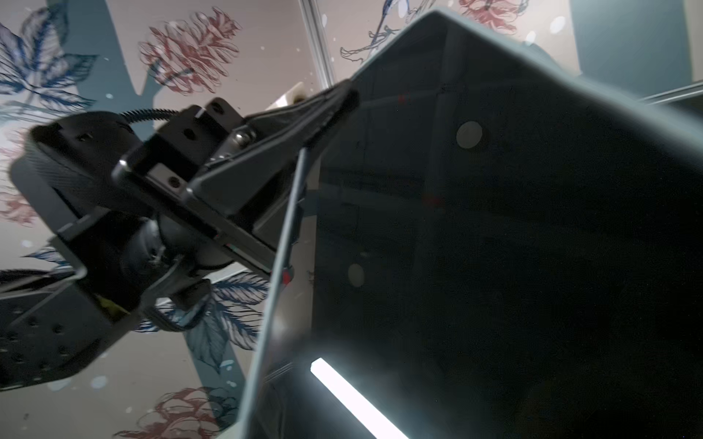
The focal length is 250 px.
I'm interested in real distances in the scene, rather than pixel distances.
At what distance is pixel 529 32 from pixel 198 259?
1.627ft

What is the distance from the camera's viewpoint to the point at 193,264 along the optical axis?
6.01 inches

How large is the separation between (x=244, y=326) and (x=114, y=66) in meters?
0.613

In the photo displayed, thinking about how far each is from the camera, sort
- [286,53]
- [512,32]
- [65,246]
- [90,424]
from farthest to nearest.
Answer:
[286,53] → [90,424] → [512,32] → [65,246]

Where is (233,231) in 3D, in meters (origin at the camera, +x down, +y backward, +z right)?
(0.007, -0.123, -0.059)

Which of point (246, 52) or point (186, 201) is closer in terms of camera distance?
point (186, 201)

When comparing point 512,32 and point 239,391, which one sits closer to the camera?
point 512,32

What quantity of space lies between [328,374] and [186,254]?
11.9 centimetres

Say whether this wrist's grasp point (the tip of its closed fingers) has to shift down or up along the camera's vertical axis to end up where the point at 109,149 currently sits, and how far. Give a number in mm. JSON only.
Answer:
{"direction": "up", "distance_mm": 90}

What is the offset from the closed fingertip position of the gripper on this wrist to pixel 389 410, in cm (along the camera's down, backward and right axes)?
(4.8, -3.9, 2.2)

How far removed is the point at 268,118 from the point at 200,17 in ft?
2.230

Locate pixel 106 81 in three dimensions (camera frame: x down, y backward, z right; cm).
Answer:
(-25.9, -50.8, -50.3)

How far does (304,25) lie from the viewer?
28.26 inches

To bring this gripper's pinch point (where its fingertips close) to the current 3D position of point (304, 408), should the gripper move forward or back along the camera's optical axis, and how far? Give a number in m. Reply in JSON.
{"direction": "back", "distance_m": 0.038}

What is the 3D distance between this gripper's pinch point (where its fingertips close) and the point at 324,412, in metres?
0.028

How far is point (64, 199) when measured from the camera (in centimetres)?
15.0

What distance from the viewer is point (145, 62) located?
0.540m

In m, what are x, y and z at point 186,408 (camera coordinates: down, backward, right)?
(0.418, -0.570, -0.379)

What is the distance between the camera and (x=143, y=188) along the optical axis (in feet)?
0.373

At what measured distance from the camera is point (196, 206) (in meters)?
0.114

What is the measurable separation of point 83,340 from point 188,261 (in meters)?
0.079

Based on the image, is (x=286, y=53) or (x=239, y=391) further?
(x=286, y=53)

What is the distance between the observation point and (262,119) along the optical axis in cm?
13.8

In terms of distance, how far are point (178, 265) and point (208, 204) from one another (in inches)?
2.45

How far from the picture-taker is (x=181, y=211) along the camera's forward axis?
123 mm

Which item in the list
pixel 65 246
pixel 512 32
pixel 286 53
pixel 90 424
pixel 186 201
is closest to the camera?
pixel 186 201

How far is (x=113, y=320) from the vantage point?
15.9 cm
